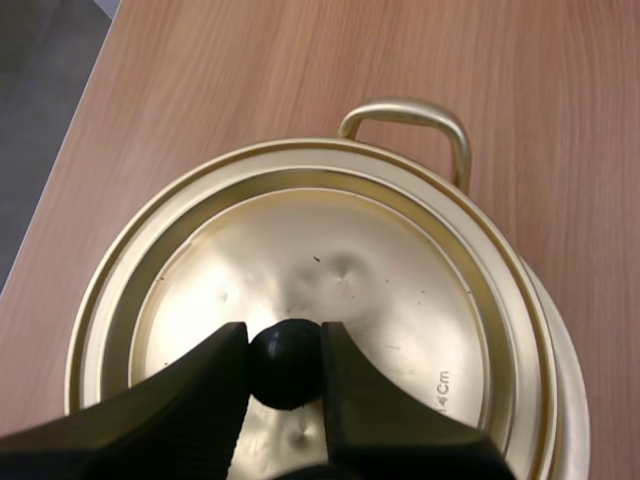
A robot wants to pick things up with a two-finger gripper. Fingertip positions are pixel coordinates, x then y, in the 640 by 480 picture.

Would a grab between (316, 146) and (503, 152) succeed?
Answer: Yes

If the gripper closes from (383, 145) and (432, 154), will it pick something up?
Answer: No

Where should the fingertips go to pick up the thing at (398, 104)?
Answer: [[335, 152], [480, 145]]

